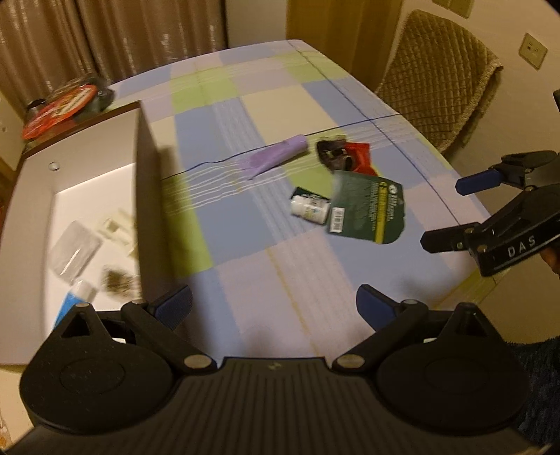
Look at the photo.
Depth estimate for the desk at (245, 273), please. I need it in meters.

It's 0.306 meters away.

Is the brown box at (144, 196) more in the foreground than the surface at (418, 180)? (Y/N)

Y

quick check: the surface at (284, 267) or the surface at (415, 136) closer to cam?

The surface at (284, 267), I think.

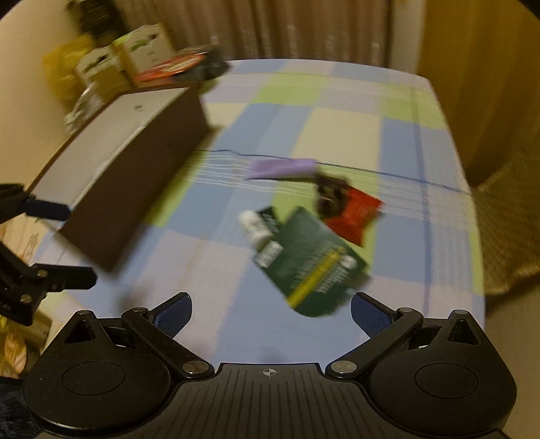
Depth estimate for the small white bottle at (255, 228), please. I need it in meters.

It's 0.305 meters away.

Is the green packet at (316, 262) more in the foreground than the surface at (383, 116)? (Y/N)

Y

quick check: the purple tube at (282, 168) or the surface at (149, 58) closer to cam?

The purple tube at (282, 168), I think.

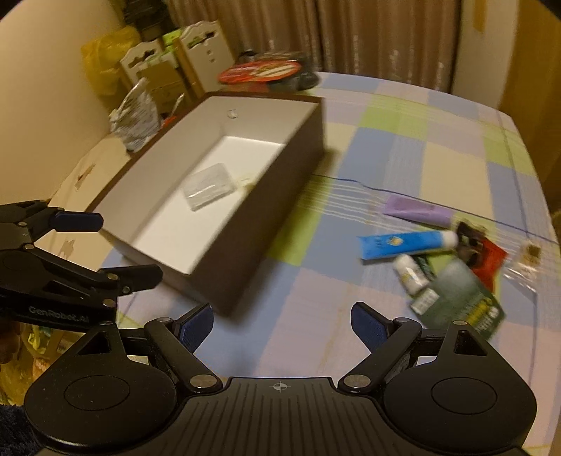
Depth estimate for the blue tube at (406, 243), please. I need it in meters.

It's 0.312 meters away.

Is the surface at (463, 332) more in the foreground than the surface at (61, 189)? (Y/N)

Y

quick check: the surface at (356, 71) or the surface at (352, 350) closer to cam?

The surface at (352, 350), I think.

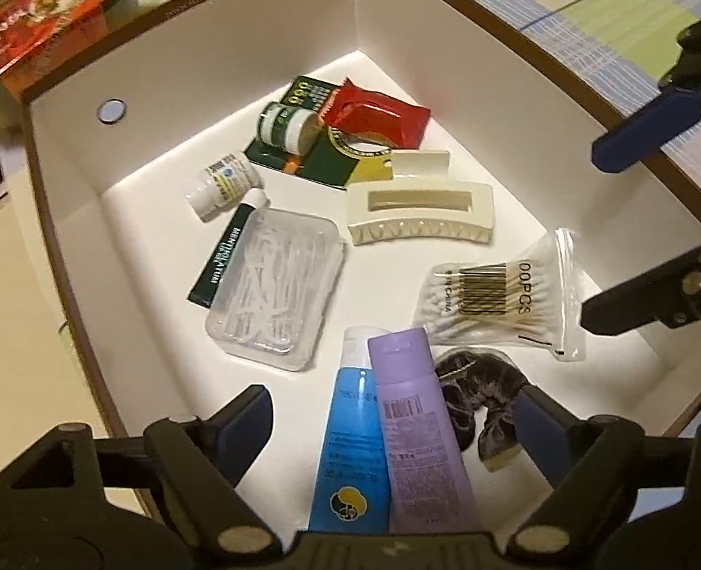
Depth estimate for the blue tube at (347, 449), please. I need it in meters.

It's 0.239 meters away.

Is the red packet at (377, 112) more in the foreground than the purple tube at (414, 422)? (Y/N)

N

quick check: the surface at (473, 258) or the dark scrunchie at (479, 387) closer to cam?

The dark scrunchie at (479, 387), I think.

